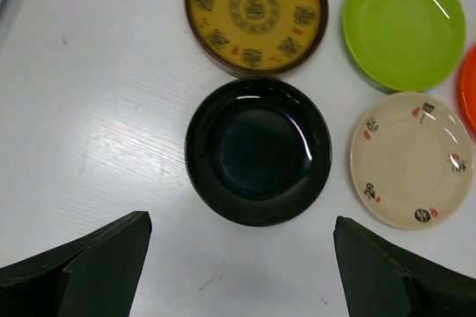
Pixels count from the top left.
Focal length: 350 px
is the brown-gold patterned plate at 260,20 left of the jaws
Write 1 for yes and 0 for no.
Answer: 0
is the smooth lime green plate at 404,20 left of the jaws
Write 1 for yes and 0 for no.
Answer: 0
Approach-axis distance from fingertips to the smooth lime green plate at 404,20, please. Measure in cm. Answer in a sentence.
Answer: Projected onto the approach axis, the distance from the fingertips to the smooth lime green plate at 404,20 comes to 31.2 cm.
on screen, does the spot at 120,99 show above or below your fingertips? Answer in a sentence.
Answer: In the frame, the spot at 120,99 is above the fingertips.
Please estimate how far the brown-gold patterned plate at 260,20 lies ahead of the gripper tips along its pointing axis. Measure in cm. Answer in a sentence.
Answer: Ignoring sideways offset, the brown-gold patterned plate at 260,20 is ahead of the fingertips along the gripper's axis by 28.0 cm.
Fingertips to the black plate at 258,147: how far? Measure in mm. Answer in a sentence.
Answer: Distance from the claw tips to the black plate at 258,147 is estimated at 214 mm.
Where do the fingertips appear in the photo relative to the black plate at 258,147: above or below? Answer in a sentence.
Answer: In the photo, the fingertips are below the black plate at 258,147.
